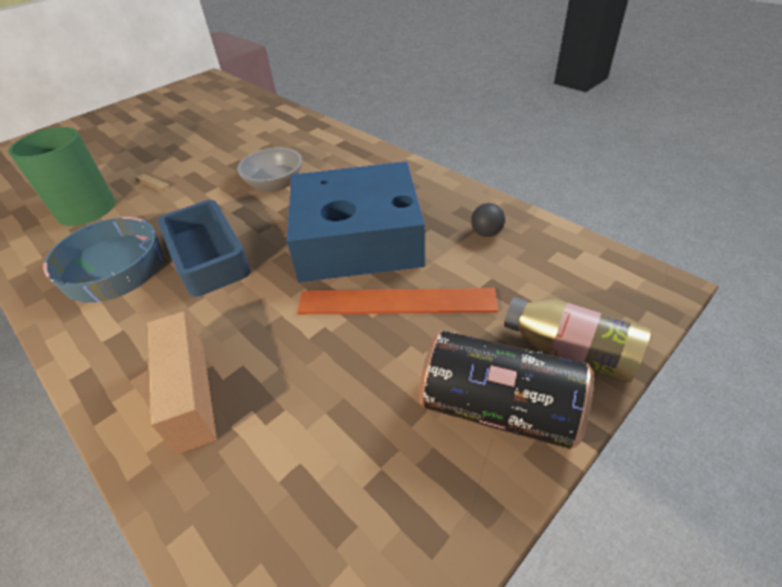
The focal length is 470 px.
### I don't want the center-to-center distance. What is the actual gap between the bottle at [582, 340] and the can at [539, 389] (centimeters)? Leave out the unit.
2.1

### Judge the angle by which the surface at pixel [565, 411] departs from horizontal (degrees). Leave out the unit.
45

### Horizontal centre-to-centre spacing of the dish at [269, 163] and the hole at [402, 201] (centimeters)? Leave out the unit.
24.4

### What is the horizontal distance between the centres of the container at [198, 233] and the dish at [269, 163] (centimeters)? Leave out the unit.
17.3

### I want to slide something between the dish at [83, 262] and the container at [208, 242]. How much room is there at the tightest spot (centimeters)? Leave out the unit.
0.7

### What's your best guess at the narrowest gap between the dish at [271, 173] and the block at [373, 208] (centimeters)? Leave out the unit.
5.7

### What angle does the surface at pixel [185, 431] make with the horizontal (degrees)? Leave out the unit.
90

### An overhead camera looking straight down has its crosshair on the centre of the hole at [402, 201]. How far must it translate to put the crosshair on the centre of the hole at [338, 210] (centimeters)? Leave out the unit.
7.1

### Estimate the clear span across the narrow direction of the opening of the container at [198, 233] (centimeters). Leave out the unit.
5.8

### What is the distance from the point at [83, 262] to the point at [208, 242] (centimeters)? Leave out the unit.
14.9

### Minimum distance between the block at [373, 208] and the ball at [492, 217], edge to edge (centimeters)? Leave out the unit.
6.2

